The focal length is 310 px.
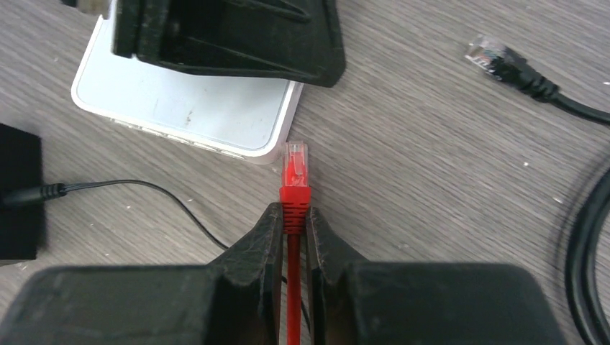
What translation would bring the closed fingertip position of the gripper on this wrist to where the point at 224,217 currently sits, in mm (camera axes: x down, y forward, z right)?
(2, 6, -35)

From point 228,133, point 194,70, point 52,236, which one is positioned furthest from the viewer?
point 52,236

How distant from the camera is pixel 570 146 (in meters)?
0.15

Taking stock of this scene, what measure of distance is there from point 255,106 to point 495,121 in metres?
0.12

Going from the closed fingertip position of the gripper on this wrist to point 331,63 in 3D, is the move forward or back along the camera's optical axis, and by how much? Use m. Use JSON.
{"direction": "back", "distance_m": 0.027}

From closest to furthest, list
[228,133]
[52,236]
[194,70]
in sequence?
[194,70]
[228,133]
[52,236]

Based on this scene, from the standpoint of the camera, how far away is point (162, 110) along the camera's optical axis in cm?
14.1

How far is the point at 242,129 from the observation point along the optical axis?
5.46 inches

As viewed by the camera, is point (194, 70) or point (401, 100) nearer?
point (194, 70)

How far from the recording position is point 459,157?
15.2 centimetres

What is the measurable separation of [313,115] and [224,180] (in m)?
0.06

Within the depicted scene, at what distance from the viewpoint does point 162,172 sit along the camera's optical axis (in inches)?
6.31

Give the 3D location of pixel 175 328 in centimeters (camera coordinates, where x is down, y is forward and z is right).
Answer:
(1.5, 3.1, -1.3)

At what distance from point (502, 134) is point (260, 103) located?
0.389 feet

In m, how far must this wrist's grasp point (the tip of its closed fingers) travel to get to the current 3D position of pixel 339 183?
0.03

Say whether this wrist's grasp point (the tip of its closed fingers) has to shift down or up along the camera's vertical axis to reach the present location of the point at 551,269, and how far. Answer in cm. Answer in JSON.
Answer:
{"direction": "down", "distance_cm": 2.5}

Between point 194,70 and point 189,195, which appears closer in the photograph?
point 194,70

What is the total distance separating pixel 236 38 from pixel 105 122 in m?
0.11

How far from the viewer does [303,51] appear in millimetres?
114

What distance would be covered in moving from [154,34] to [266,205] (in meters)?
0.09

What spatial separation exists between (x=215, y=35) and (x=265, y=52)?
18 millimetres

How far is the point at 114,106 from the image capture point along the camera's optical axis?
14.2cm

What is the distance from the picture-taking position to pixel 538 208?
14.6 centimetres

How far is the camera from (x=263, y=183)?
15.6cm

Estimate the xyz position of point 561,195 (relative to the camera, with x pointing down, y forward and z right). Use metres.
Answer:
(0.009, 0.146, 0.124)

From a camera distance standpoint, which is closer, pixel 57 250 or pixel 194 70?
pixel 194 70

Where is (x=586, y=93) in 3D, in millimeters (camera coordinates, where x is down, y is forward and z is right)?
(-41, 152, 141)
